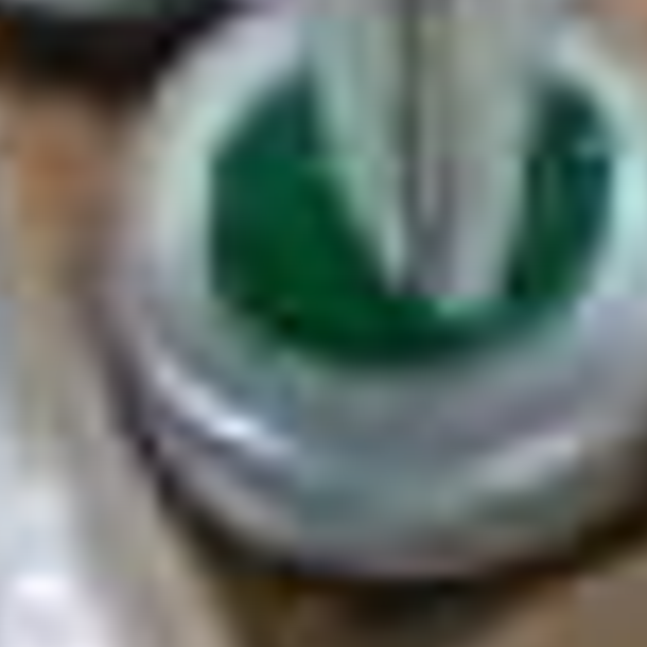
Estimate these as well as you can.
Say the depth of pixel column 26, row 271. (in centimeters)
26.1 centimeters.
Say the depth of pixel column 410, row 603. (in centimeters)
20.8 centimeters.
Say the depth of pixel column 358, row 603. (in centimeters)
21.0 centimeters.
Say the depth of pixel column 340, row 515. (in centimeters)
18.8 centimeters.
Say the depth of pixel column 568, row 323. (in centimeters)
18.8 centimeters.
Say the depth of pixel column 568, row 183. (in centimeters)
19.0 centimeters.
